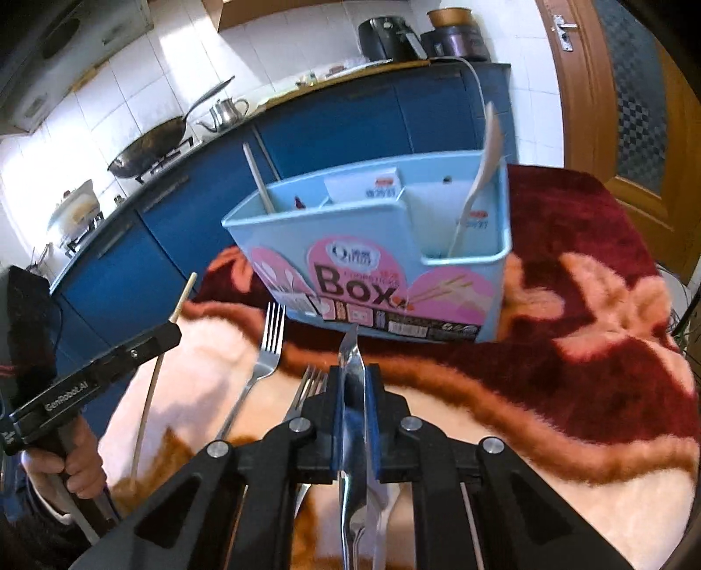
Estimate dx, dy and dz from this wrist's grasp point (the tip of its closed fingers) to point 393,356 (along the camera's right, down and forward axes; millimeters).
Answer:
(27, -1, 50)

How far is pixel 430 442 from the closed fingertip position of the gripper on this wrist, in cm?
6.1

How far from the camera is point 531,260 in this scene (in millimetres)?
192

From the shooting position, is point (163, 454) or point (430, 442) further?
point (163, 454)

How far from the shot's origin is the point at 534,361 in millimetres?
136

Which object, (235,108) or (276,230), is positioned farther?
(235,108)

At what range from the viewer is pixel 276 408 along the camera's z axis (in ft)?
0.59

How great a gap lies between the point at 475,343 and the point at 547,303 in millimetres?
75

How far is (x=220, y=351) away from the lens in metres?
0.24

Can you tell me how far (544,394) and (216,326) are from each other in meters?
0.30

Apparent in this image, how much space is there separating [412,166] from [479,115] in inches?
44.78

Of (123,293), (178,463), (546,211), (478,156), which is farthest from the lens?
(123,293)

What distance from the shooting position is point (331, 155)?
70.3cm

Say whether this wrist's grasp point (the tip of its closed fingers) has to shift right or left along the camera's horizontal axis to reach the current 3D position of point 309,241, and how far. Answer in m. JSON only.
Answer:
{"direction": "left", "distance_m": 0.025}

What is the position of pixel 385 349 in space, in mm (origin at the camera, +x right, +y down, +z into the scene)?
(24, 32, 186)

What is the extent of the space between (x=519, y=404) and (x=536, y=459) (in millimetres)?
35

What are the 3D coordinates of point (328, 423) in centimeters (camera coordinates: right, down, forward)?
(-0.8, 4.0, 8.3)

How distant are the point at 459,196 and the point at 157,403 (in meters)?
0.34

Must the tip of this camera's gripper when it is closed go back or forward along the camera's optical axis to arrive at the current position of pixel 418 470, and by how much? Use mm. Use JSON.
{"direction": "back", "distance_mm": 64}

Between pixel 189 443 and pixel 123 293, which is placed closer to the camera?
pixel 189 443

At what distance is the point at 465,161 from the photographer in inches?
5.29

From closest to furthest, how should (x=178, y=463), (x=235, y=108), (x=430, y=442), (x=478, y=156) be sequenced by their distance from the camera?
(x=430, y=442) → (x=478, y=156) → (x=178, y=463) → (x=235, y=108)

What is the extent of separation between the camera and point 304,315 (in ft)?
0.73

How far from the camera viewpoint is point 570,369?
0.12m

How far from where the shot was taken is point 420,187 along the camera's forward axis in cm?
16.0

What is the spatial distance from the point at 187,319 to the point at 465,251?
32.9 cm

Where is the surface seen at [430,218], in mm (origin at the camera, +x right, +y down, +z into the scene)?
(54, -59, 174)
